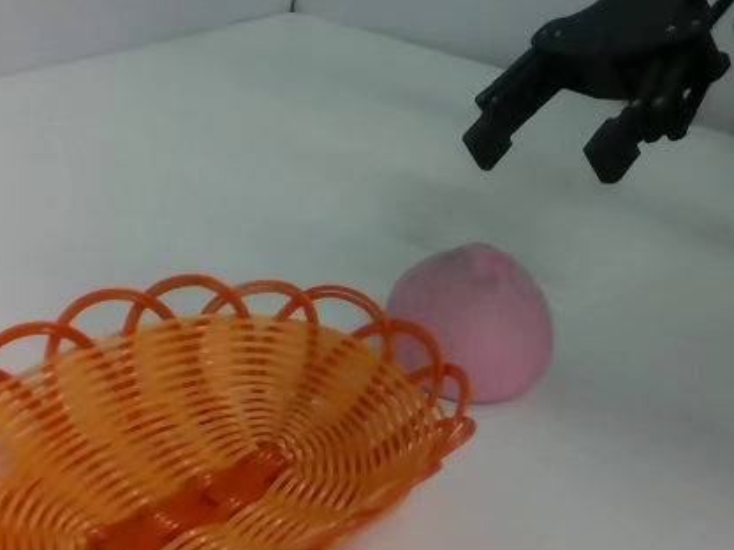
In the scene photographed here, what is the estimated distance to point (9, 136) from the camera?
0.51 meters

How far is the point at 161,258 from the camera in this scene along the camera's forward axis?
17.01 inches

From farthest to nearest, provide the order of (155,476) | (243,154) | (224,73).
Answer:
(224,73) → (243,154) → (155,476)

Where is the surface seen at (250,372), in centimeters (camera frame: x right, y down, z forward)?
(-3.7, 3.1, 33.8)

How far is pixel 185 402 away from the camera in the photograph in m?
0.33

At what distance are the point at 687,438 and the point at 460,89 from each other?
0.39 meters

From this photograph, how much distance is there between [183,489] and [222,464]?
0.052 ft

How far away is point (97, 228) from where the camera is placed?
0.45m

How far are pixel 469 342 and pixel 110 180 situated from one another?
0.21 meters

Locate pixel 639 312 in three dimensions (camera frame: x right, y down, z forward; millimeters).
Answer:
(117, 16, 469)

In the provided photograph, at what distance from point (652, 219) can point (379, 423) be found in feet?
0.98

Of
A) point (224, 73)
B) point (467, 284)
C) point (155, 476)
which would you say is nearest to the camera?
point (155, 476)

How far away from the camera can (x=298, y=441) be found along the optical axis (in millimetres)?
326

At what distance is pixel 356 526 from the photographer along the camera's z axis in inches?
10.12

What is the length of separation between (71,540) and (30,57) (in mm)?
385

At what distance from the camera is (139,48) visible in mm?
673

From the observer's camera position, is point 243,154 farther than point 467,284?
Yes

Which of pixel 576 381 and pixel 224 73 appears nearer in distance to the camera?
pixel 576 381

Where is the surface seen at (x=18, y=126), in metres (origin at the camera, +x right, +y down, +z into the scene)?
(-0.173, -0.074, 0.527)

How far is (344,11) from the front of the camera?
81.2 cm

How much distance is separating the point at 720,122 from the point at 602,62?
0.39 metres

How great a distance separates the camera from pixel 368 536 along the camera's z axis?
30.7cm
